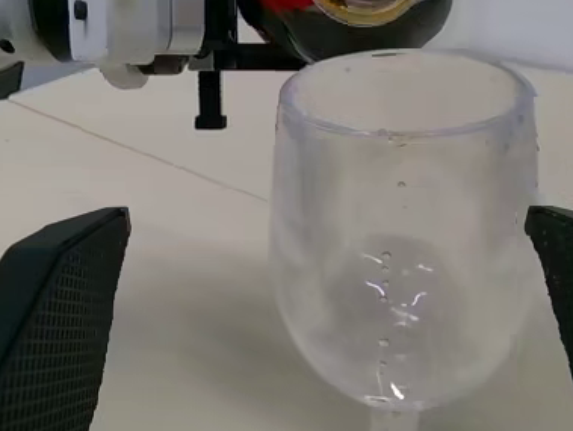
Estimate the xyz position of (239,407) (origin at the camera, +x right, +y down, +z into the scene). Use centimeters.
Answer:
(-2.3, 9.3, 29.6)

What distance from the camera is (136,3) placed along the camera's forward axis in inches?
6.25

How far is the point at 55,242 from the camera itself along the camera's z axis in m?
0.08

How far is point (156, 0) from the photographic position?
0.16 metres

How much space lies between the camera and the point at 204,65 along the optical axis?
0.691ft

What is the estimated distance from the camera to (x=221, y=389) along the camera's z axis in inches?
12.01

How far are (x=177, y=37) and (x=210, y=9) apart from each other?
3.0cm

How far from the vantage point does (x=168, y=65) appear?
18.8 cm

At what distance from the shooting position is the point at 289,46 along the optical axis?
0.19 m

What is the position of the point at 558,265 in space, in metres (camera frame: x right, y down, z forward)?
(0.043, 0.008, 0.096)

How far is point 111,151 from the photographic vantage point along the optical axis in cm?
54.6

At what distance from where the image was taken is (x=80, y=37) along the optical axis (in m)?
0.17

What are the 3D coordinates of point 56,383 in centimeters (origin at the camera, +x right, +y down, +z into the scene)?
(-2.7, 2.0, 7.1)

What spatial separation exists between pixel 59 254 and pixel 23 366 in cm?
1.6

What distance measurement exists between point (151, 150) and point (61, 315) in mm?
485
